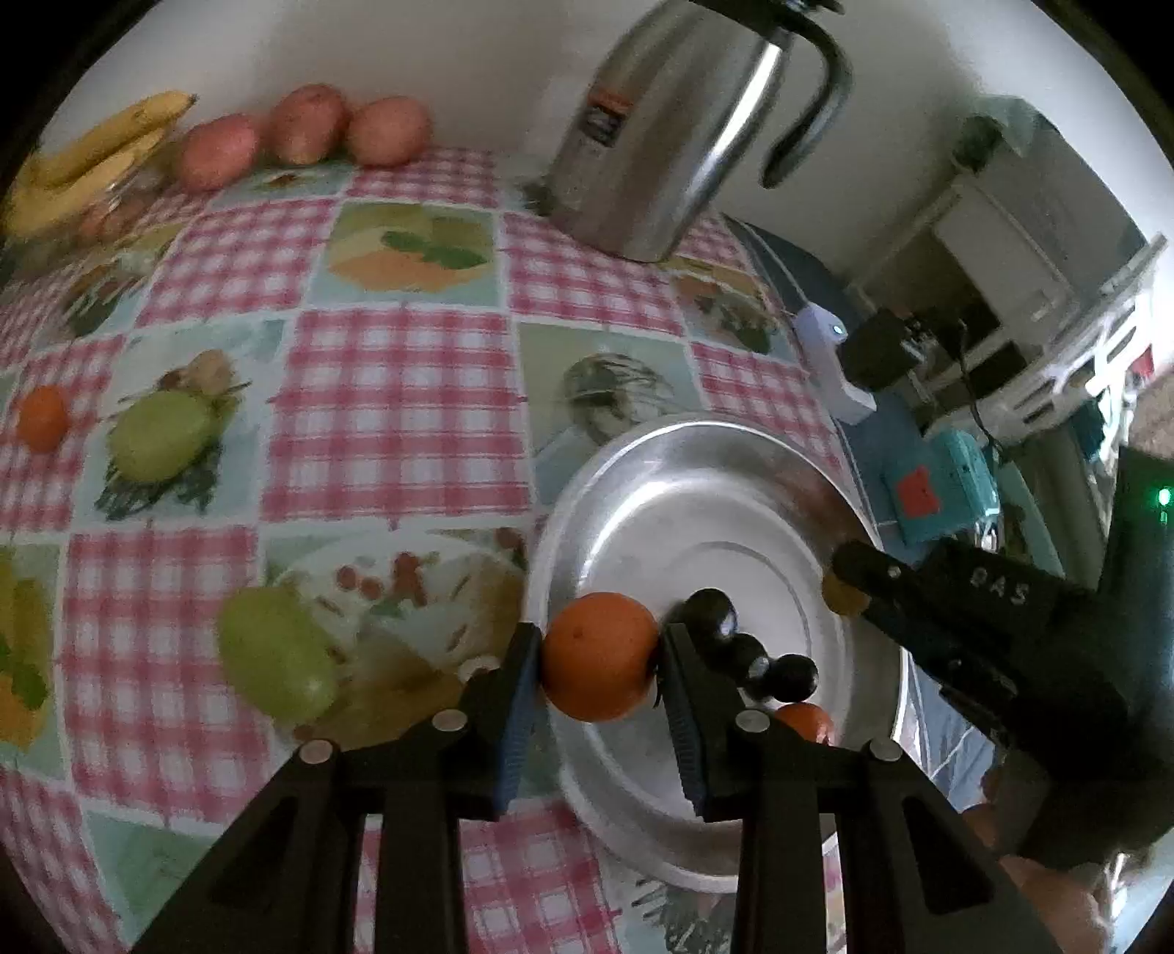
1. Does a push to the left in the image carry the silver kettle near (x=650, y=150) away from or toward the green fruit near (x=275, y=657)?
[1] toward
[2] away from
1
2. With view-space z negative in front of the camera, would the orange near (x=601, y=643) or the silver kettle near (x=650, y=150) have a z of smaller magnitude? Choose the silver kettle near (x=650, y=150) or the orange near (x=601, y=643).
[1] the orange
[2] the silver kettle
1
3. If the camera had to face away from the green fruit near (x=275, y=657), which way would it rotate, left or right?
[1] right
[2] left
1
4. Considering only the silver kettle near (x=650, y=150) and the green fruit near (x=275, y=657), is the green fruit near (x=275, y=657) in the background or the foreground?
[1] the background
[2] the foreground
2
